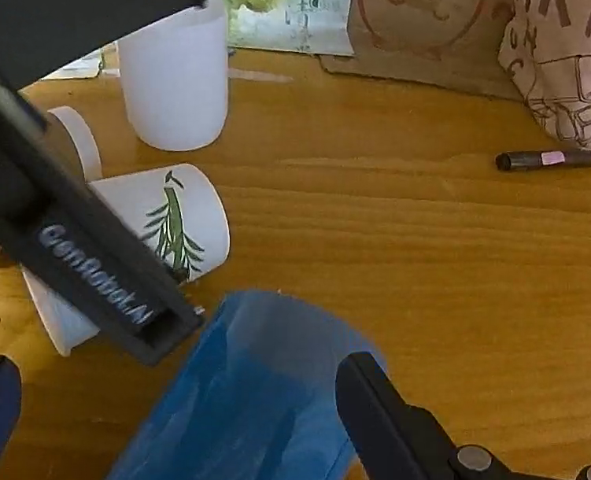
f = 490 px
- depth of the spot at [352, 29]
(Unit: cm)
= 42.1
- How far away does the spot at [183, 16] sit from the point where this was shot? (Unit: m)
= 0.239
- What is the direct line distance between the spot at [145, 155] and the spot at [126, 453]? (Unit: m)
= 0.197
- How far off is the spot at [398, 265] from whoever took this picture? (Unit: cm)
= 25.4
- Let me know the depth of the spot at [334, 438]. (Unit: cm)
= 14.1
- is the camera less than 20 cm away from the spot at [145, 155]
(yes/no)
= No
